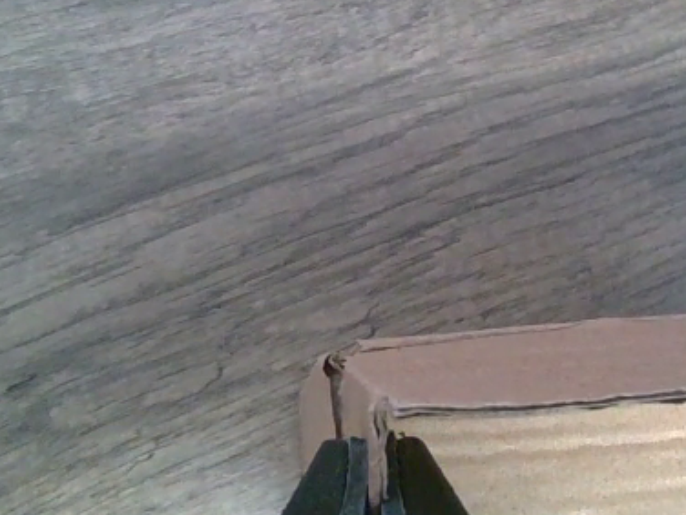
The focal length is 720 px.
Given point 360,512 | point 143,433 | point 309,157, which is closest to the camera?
point 360,512

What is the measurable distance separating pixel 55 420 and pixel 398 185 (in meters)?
0.118

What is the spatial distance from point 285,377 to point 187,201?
0.059 meters

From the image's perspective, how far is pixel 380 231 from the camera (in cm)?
21.7

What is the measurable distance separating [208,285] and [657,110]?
0.158 m

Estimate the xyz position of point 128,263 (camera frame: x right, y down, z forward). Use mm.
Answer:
(-61, 2, 208)

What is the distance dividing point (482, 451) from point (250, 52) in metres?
0.153

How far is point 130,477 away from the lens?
0.196m

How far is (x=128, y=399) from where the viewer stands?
0.657ft

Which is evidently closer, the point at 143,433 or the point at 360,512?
the point at 360,512

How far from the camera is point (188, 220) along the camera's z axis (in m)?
0.212

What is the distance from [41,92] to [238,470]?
0.125 metres

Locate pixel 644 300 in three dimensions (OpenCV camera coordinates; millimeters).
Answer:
(95, 13, 221)

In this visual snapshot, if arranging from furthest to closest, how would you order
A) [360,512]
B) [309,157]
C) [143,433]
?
[309,157] > [143,433] > [360,512]

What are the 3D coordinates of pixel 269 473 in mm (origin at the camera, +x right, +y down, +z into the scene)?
(-20, 59, 200)

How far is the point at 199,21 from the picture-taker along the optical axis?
0.737 ft

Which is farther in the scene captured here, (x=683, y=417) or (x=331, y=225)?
(x=331, y=225)

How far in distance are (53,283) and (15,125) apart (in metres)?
0.050

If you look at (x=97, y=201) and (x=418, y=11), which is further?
(x=418, y=11)

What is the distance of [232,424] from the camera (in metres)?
0.202

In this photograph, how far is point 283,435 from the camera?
0.665 ft

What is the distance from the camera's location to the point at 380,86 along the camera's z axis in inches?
8.92

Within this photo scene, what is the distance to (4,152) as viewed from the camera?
0.210 metres
